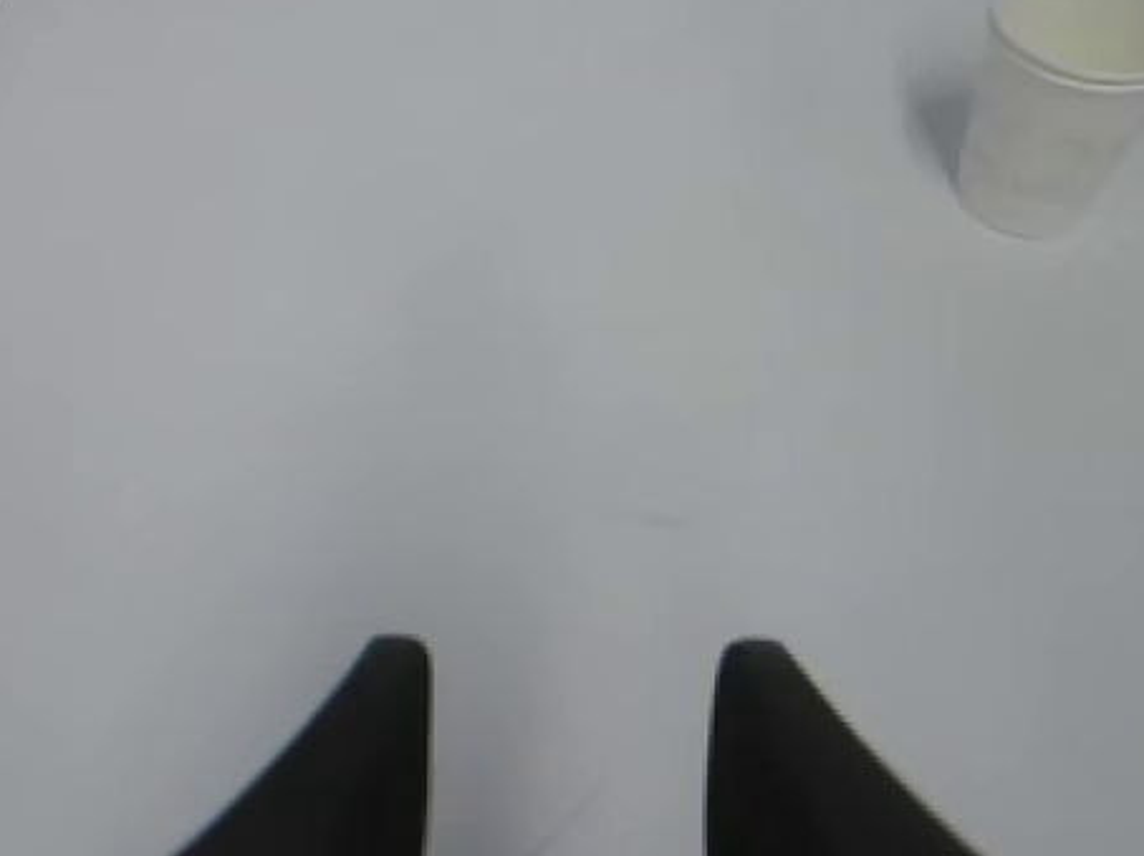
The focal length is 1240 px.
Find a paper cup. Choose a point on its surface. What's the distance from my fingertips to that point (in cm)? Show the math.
Where the fingertips would meet: pixel (581, 697), depth: about 12.0 cm
Paper cup: pixel (1094, 44), depth: about 47.5 cm
Forward = object depth - fingertip depth = 47.5 - 12.0 = 35.5 cm
Right of the fingertips: about 20.1 cm
Down from the fingertips: about -15.6 cm
Total distance = sqrt(forward^2 + right^2 + down^2) = sqrt(35.5^2 + 20.1^2 + (-15.6)^2) = 43.7 cm
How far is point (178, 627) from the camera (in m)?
0.380
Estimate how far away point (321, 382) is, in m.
0.442
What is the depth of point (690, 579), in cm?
39.4
